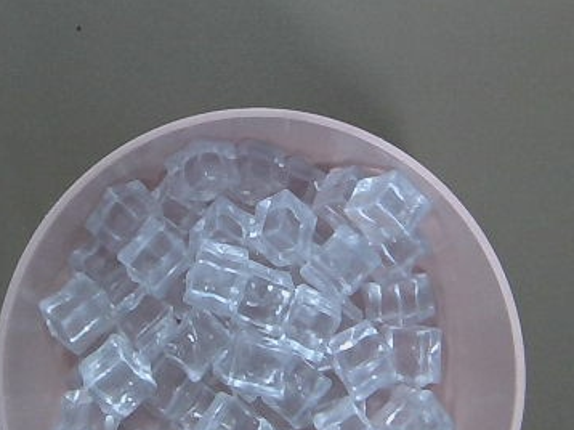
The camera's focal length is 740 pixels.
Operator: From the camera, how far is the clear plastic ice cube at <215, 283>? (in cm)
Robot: 31.2
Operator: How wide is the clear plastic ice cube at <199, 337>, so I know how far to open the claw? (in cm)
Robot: 2.0
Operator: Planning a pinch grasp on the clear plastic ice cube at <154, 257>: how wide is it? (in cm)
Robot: 2.5
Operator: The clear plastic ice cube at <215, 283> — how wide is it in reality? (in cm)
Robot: 2.3
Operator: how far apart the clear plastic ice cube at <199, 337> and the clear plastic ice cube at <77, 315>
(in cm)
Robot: 5.2
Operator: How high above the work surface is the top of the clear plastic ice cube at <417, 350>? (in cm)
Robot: 5.3
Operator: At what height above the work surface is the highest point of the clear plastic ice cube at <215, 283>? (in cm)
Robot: 6.5
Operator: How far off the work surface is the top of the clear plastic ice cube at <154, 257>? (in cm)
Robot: 6.0
